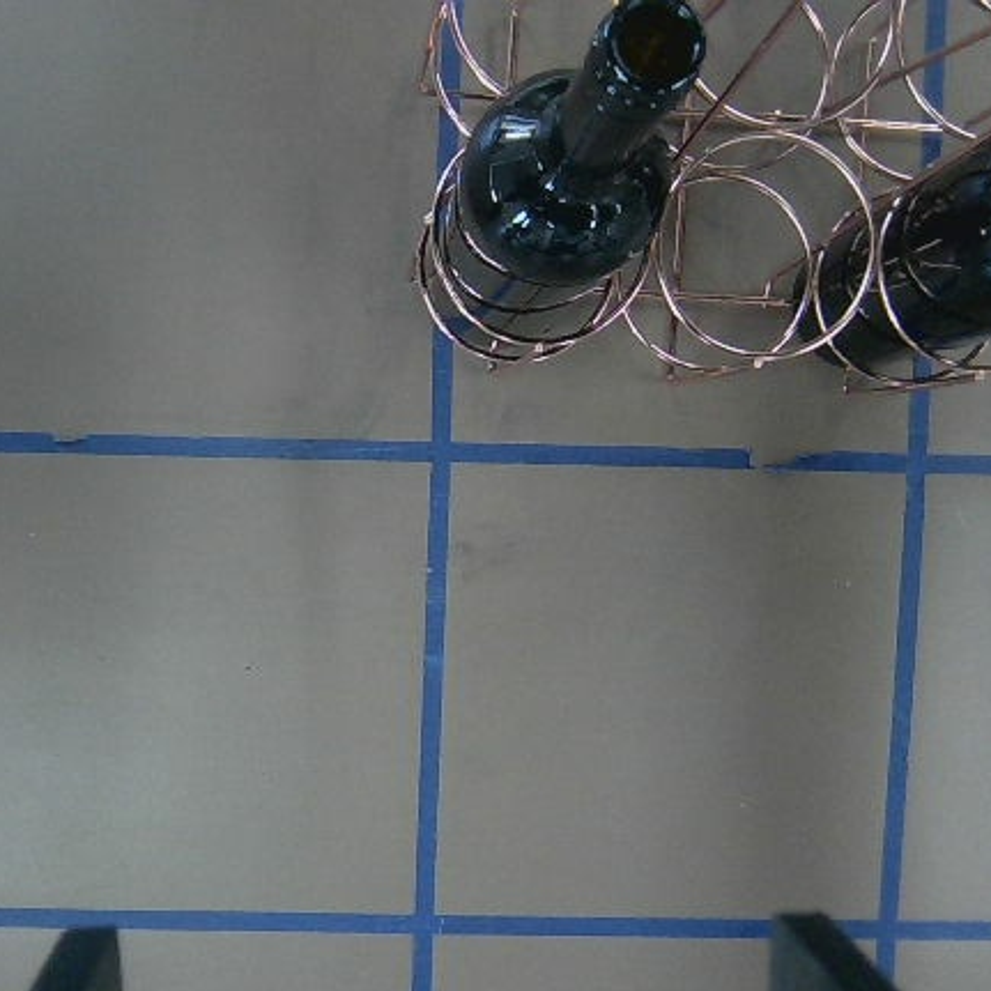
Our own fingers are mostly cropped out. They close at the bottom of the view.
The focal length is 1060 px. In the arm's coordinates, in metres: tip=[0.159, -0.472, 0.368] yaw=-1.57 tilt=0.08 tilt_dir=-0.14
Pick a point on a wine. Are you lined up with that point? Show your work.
Wine: at (555, 201)
Going straight down, the gripper lands at: (378, 657)
Gap right in the picture ≈ 0.055 m
Gap up in the picture ≈ 0.169 m
Picture right, in the arm's axes = (cos(yaw), sin(yaw)) = (cos(-1.57), sin(-1.57)) = (0.001, -1.000)
Picture up, in the arm's axes = (-sin(yaw), cos(yaw)) = (1.000, 0.001)
Move = gap right · picture right + gap up · picture up = 0.055 · (0.001, -1.000) + 0.169 · (1.000, 0.001) = (0.169, -0.055) m
Target = tip + move = (0.159, -0.472) + (0.169, -0.055) = (0.328, -0.527) m
Distance to move = √(0.169² + (-0.055)²) = 0.178 m
Lined up (within 0.02 m)? 0.178 ≥ 0.02, so no
